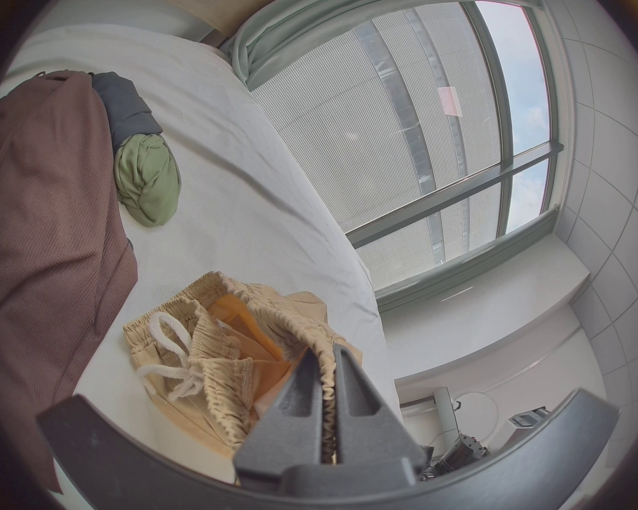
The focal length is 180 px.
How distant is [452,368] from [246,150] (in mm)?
2668

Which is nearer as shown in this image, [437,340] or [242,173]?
[242,173]

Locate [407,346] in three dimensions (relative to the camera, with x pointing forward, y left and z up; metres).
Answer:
(1.760, -0.968, -1.014)

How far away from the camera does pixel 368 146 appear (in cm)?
108.6

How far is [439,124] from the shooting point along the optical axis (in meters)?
0.944

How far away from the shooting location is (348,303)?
2.473 feet

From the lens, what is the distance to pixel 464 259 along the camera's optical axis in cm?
153.6

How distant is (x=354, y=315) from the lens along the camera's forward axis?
0.763 meters

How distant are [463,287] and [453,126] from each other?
1693 mm

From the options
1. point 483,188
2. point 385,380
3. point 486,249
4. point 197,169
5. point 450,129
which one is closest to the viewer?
point 197,169

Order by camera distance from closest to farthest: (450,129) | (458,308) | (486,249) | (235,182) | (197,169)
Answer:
(197,169) → (235,182) → (450,129) → (486,249) → (458,308)

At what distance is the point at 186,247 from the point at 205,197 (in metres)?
0.112

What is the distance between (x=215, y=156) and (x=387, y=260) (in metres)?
1.593

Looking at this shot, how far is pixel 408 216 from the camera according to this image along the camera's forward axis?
1.341 meters

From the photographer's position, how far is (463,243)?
5.070ft

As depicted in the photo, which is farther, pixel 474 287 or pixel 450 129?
pixel 474 287

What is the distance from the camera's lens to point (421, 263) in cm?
170.1

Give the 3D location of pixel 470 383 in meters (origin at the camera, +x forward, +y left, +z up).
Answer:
(1.532, -1.847, -1.598)

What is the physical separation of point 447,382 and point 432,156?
8.119 ft

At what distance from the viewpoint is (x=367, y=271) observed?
1.644 meters

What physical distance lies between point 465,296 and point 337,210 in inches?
69.06

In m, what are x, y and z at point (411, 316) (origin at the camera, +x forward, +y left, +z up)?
(1.923, -1.066, -0.719)
